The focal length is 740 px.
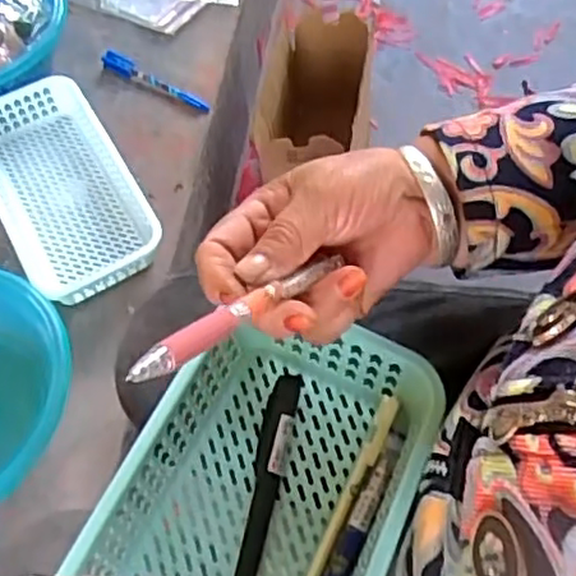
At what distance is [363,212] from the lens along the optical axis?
337 mm

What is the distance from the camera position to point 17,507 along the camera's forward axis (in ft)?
2.25

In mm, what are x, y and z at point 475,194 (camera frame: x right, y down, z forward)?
(89, -45, 346)

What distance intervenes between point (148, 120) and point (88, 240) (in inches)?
6.92

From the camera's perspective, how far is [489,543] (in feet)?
0.75

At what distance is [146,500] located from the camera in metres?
0.41

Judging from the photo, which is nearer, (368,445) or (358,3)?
(368,445)

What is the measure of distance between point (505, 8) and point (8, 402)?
0.97m

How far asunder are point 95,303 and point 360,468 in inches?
16.33

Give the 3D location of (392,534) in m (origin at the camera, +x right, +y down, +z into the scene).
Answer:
(0.048, 0.110, 0.358)

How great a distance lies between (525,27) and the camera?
1177 millimetres

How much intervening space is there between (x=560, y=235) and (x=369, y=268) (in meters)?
0.09

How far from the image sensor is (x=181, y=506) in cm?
40.7

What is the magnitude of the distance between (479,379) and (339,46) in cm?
71.5

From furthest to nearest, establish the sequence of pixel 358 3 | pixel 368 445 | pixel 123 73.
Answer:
pixel 358 3, pixel 123 73, pixel 368 445

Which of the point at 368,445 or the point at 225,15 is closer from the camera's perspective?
the point at 368,445

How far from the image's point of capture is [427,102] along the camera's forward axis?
112.0 centimetres

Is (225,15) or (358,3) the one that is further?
(358,3)

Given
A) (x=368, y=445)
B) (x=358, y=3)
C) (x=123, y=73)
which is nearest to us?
(x=368, y=445)

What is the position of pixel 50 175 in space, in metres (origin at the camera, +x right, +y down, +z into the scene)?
(-0.262, -0.126, 0.817)

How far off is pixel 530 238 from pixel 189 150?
21.63 inches

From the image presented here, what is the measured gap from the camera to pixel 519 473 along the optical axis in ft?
0.71

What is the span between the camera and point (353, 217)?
0.34 m
